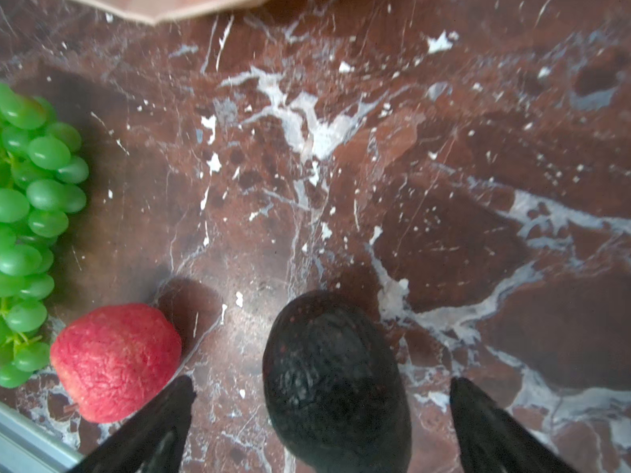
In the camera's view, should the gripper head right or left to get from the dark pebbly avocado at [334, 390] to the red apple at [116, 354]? left
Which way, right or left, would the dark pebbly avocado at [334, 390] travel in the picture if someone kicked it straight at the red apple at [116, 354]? left
